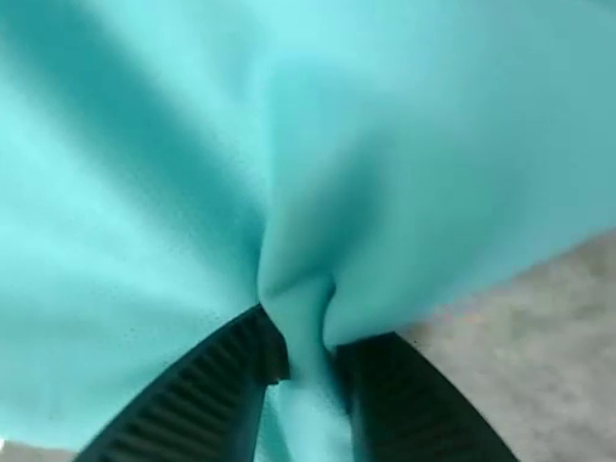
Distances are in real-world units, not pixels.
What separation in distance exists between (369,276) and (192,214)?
4.2 centimetres

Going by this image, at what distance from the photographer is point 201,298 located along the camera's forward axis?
0.14 metres

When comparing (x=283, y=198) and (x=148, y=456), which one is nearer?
(x=148, y=456)

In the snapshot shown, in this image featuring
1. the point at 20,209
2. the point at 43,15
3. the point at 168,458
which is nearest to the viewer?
the point at 168,458

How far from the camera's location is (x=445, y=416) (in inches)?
3.62

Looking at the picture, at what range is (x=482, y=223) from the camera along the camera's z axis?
112mm

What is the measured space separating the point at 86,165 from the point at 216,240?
0.03 meters

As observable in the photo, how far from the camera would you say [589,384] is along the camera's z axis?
0.14 metres

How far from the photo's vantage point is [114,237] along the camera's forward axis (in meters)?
0.13

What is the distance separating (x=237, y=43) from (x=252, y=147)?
2.1 cm

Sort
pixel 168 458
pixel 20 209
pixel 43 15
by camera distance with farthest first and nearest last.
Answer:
pixel 20 209, pixel 43 15, pixel 168 458

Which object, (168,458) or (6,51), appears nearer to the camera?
(168,458)

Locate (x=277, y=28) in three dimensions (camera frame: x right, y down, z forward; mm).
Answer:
(-6, -38, 104)

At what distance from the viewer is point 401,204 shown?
11.4 cm

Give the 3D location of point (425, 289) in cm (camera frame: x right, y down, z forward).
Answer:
(2.6, 1.3, 12.0)

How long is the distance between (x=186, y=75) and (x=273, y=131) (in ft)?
0.07

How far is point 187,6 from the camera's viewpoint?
0.346 ft

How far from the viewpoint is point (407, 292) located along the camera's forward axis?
0.12m

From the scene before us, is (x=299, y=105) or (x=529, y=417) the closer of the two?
(x=299, y=105)

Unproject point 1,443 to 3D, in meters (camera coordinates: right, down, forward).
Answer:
(-0.085, 0.059, 0.160)

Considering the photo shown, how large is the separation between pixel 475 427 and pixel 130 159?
8.7 centimetres

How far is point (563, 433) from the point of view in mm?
149

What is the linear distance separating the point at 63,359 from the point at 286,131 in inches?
3.41
